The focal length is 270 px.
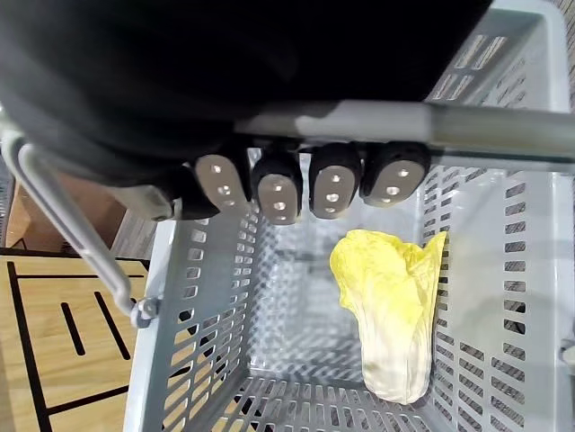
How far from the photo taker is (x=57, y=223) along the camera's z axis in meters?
0.09

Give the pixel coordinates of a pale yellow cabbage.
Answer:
[391,305]

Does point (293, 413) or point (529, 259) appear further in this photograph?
point (293, 413)

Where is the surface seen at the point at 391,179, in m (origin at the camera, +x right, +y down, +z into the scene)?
(0.030, -0.013, 0.074)

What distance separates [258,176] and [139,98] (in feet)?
0.11

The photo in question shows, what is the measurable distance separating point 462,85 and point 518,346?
185 mm

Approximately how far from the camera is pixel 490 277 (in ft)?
0.62

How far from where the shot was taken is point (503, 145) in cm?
6.5

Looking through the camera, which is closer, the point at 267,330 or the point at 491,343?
the point at 491,343

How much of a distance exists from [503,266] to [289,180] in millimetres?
179

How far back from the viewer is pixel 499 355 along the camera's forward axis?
17.3cm

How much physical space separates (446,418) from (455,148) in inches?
10.47

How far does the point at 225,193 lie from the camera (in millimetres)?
83

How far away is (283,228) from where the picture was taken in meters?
0.34

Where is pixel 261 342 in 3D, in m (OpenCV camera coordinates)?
(-0.023, 0.143, 0.335)

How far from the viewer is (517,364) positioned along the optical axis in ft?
0.51

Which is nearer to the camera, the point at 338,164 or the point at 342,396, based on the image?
the point at 338,164

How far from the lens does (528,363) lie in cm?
14.5
